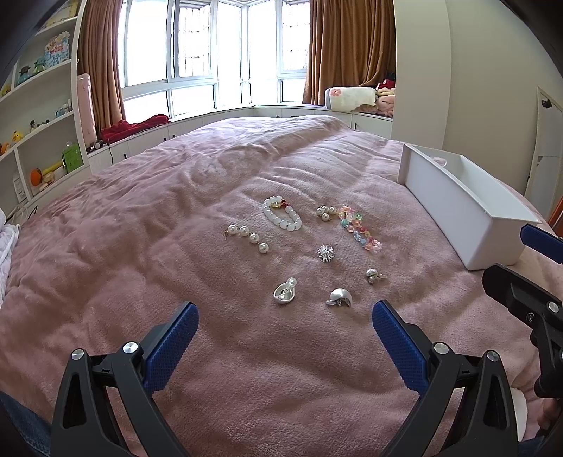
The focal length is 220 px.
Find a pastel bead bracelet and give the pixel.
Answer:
(359, 229)

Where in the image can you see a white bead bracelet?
(282, 214)

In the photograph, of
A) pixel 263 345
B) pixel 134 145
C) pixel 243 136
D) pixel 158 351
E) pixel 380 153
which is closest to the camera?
pixel 158 351

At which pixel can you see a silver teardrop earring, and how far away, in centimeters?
(285, 292), 20.9 centimeters

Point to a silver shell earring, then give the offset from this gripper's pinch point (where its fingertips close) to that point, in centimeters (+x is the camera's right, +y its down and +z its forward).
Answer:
[340,297], offset (5.6, 2.0, 7.5)

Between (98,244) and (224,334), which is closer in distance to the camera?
(224,334)

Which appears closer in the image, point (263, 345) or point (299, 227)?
point (263, 345)

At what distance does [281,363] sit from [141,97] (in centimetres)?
238.5

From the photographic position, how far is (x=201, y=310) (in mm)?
189

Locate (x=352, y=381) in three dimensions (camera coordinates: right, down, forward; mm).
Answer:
(59, 119, 152)

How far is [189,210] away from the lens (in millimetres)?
308

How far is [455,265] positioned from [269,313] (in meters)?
0.276

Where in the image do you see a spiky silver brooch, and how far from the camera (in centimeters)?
(326,253), 25.2 centimeters

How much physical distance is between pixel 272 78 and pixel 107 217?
2.852 meters

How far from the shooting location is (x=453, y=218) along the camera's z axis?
0.861 ft

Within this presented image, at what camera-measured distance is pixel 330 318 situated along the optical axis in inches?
7.73

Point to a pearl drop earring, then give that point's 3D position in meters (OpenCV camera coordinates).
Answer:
[246, 232], at (-0.046, -0.013, 0.266)

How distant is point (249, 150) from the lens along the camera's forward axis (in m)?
0.476

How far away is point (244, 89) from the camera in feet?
8.047

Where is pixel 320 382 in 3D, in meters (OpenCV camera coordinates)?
(0.031, 0.117, 0.152)

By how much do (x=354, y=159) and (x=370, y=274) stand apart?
373mm

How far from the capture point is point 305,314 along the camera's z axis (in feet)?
0.649

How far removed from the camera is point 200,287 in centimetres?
20.5
